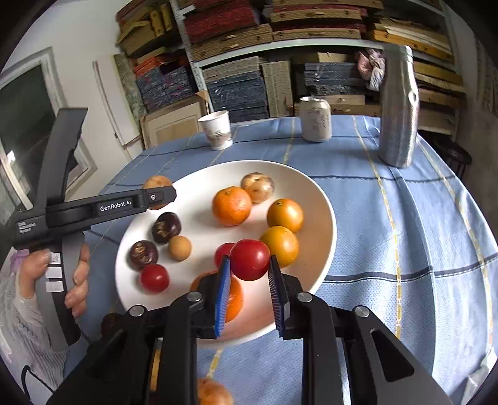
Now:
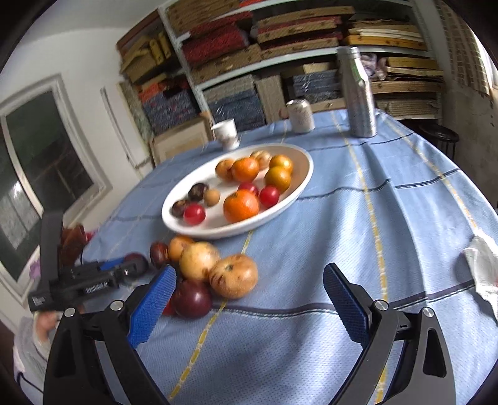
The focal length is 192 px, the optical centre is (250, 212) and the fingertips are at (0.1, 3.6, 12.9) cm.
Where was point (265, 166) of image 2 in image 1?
[262, 200]
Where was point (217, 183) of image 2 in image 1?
[194, 213]
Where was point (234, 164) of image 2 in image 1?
[215, 198]
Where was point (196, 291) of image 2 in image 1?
out of view
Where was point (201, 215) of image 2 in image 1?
[163, 281]
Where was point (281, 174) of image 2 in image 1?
[286, 242]
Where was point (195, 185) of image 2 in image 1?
[162, 218]
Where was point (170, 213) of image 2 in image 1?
[125, 260]
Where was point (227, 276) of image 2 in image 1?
out of view
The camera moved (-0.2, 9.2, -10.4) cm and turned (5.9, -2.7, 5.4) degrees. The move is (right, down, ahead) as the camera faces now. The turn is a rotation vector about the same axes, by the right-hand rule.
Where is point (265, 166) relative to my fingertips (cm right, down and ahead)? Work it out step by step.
Same point in image 1: (262, 200)
Lens distortion: small
Without the rotation = (262, 200) rotated by (-5.9, 2.7, -5.4) degrees = (271, 218)
Parallax in y = 218 − 166 = 52 px
Pixels from centre = 218 − 212 = 6 px
Depth = (focal length × move down − pixels from centre × move ahead) ÷ parallax = (192 × 9.2 − 6 × (-10.4)) ÷ 52 = (1766.4 − (-62.4)) ÷ 52 = 1828.8 ÷ 52 = 35.2 cm
Right of the camera = (x − centre x) × depth ÷ focal length = (265 − 250) × 35.2 ÷ 192 = 2.8 cm
Down from the camera = (y − centre y) × depth ÷ focal length = (166 − 212) × 35.2 ÷ 192 = -8.4 cm
From the fingertips = (right, down, depth) − fingertips = (2.8, -8.4, 35.2) − (0.1, 3.6, 12.9) = (2.7, -12.0, 22.3) cm
Would closing now pinch that exact spot? no
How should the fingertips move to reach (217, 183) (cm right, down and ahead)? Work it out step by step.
Same point in image 1: (194, 213)
Lens distortion: small
Without the rotation = (194, 213) rotated by (-5.9, 2.7, -5.4) degrees = (205, 238)
Parallax in y = 238 − 183 = 55 px
Pixels from centre = 238 − 212 = 26 px
Depth = (focal length × move down − pixels from centre × move ahead) ÷ parallax = (192 × 9.2 − 26 × (-10.4)) ÷ 55 = (1766.4 − (-270.4)) ÷ 55 = 2036.8 ÷ 55 = 37.0 cm
Right of the camera ≈ -6.6 cm
Down from the camera ≈ -5.7 cm
From the fingertips = (right, down, depth) − fingertips = (-6.6, -5.7, 37.0) − (0.1, 3.6, 12.9) = (-6.7, -9.3, 24.1) cm
Would closing now pinch that exact spot? no
